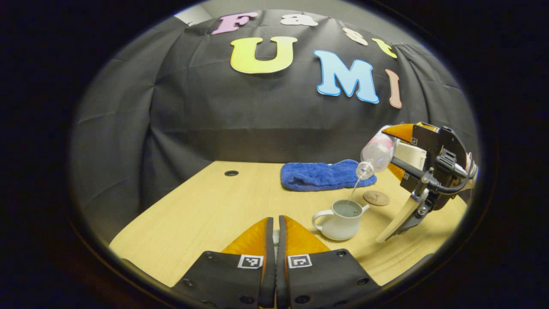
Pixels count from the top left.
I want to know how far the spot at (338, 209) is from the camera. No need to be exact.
Maybe 24 cm.
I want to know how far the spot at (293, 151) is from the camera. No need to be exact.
Maybe 65 cm.
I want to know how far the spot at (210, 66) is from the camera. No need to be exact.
Maybe 48 cm.
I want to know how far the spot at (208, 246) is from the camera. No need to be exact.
Maybe 17 cm.
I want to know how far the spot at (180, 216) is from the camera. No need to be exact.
Maybe 23 cm.
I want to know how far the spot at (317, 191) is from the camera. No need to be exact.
Maybe 41 cm.
